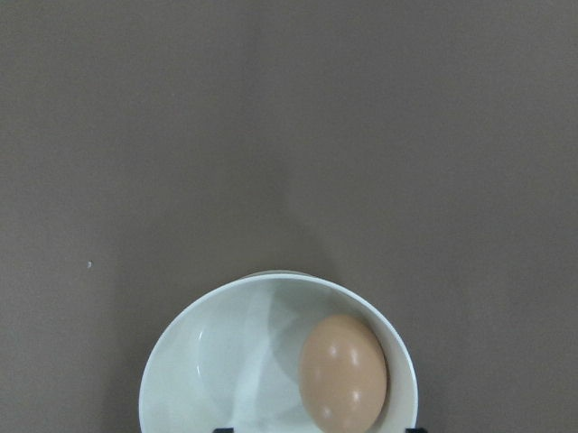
What's the camera's distance to the surface at (279, 364)? (Unit: centimeters) A rough figure will do. -> 23
What depth does the camera see the surface at (285, 96) at? (Unit: centimeters) A rough figure will do. -> 21
Tell me how far into the scene the surface at (153, 355) sits, measured from the camera. (Unit: centimeters) A rough figure will do. -> 18
